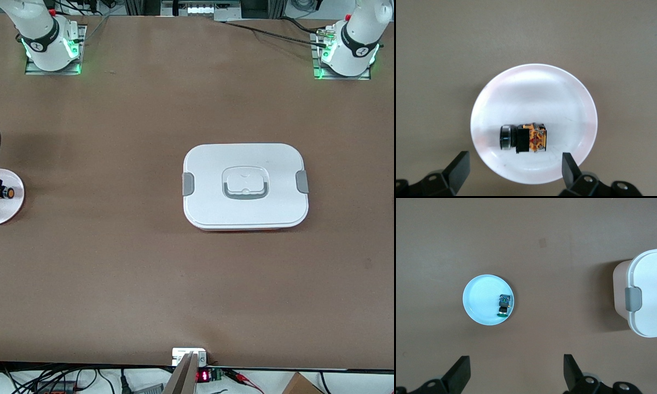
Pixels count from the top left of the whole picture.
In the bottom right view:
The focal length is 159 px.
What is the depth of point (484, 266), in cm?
55.9
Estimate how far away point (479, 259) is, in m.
0.555
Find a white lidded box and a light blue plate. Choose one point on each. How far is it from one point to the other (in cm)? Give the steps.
White lidded box: pixel (640, 296), depth ≈ 40.6 cm
Light blue plate: pixel (479, 297), depth ≈ 57.8 cm
Difference across the image ≈ 47.1 cm
Depth difference = 57.8 − 40.6 = 17.2 cm
Total distance = √(difference across the image² + depth difference²) = √(47.1² + 17.2²) = 50.1 cm
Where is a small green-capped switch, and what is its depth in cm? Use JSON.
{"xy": [504, 304], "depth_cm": 55.0}
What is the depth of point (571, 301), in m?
0.571
